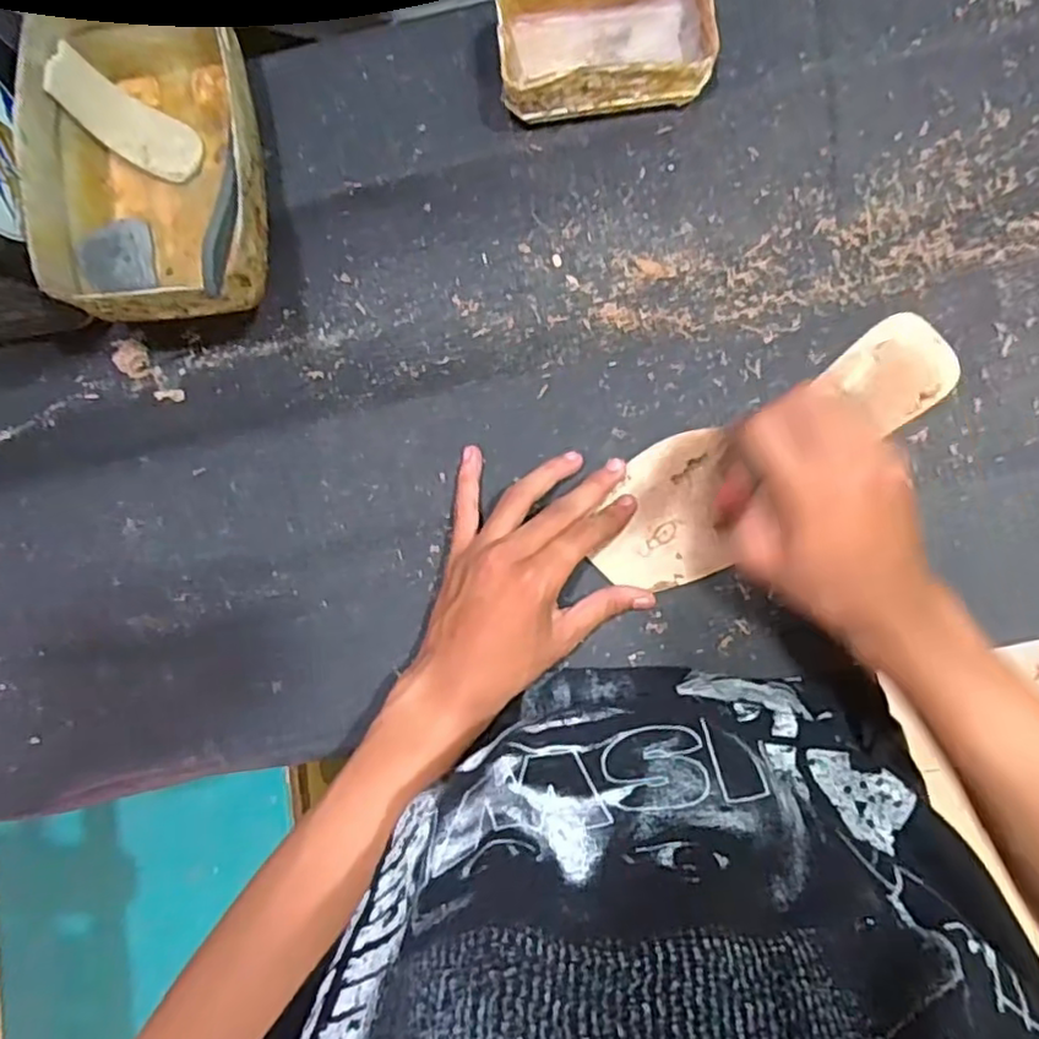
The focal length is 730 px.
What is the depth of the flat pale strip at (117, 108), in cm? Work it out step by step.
Edges: (45, 66), (198, 172)
True size ≈ 11.6 cm
Size in pixels = √((198 - 45)² + (172 - 66)²) = 186 px
Distance = focal length × true size / size in pixels = 730 × 11.6 / 186 = 45.5 cm
